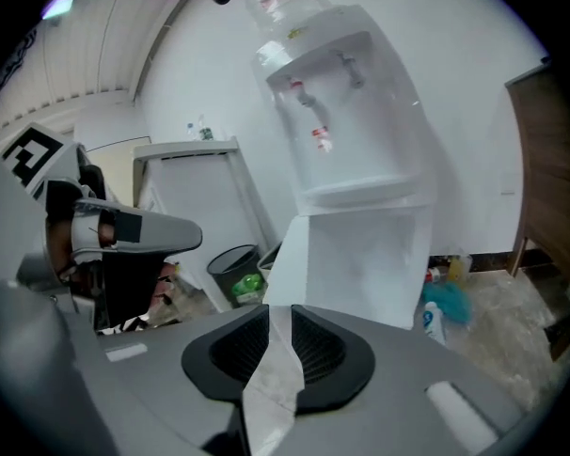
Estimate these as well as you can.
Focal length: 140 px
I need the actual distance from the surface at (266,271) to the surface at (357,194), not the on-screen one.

38.6 cm.

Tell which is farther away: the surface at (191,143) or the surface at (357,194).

The surface at (191,143).

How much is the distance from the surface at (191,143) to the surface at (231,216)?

38.6 cm.

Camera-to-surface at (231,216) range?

70.0 cm.

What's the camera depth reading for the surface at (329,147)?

26.9 cm.

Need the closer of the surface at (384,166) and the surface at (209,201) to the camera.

The surface at (384,166).

